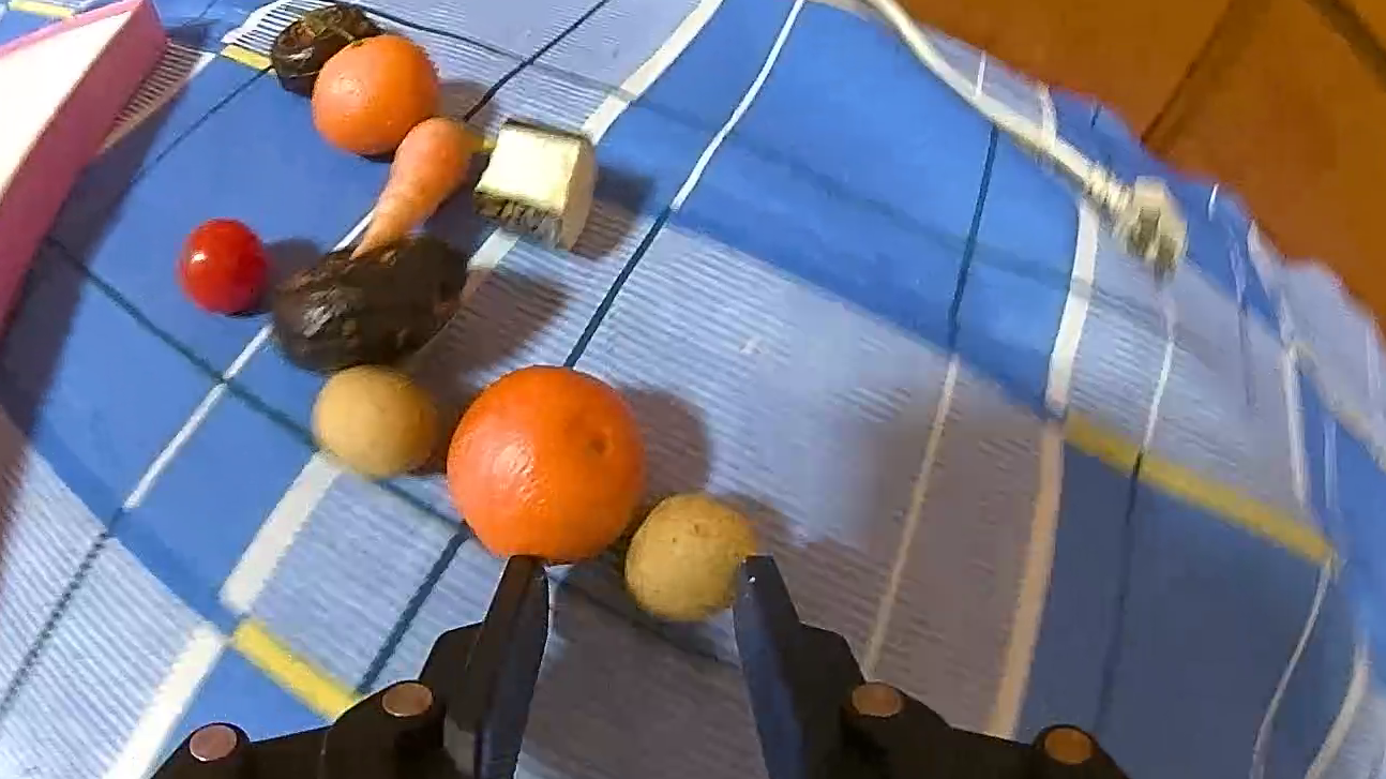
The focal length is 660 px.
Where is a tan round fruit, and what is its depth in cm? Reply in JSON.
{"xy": [692, 542], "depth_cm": 12.3}
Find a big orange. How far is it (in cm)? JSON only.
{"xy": [543, 465], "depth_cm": 11.4}
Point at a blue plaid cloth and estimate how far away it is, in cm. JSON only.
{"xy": [1060, 484], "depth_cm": 16.4}
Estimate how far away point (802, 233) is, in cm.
19.6
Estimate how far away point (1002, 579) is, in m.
0.149
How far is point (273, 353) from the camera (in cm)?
15.3
